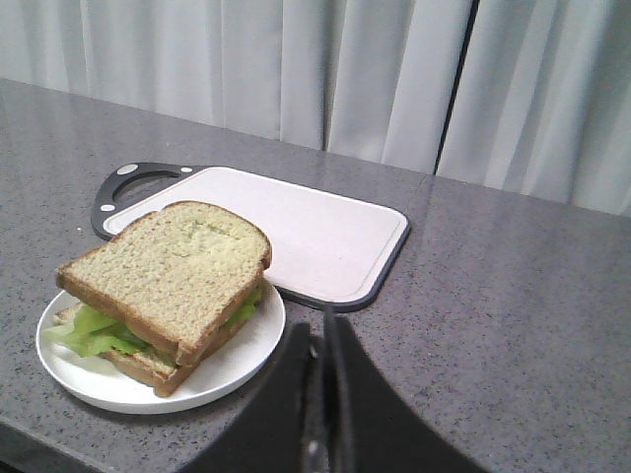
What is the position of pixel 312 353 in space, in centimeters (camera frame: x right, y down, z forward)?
(0.0, 2.5, 9.5)

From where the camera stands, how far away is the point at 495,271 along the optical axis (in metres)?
0.539

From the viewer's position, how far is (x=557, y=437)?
1.123 ft

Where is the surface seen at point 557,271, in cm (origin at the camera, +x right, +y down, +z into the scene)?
(27.6, 5.2, 55.2)

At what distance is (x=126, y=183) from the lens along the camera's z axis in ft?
2.044

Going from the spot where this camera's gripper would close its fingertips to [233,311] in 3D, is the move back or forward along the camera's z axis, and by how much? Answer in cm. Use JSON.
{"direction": "forward", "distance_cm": 24.7}

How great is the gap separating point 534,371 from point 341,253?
0.703 feet

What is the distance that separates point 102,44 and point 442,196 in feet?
2.292

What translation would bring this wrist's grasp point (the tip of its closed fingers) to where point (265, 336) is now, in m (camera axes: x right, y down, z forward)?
(-0.041, 0.058, 0.274)

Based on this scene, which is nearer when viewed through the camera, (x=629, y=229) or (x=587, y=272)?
(x=587, y=272)

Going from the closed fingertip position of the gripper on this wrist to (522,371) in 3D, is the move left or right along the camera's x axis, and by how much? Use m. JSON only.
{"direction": "right", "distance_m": 0.167}

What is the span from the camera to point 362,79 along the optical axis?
78.0 cm

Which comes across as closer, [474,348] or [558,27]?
[474,348]

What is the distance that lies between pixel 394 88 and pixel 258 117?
0.247 m

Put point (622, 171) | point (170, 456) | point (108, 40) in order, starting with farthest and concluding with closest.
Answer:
point (108, 40) → point (622, 171) → point (170, 456)

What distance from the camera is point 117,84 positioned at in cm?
95.8

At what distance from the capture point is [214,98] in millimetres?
889

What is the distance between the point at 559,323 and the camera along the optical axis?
1.520 ft

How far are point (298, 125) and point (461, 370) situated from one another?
558 millimetres

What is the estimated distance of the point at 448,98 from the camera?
0.742 m

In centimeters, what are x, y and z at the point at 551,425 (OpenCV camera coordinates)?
(17.1, 14.3, 35.1)

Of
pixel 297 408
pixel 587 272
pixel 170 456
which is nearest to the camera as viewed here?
pixel 297 408

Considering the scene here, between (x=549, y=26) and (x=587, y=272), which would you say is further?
(x=549, y=26)

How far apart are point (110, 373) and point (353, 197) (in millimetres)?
415

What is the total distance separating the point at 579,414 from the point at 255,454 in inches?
14.90

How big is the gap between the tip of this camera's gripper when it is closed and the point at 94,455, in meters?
0.249

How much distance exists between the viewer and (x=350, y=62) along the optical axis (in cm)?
76.9
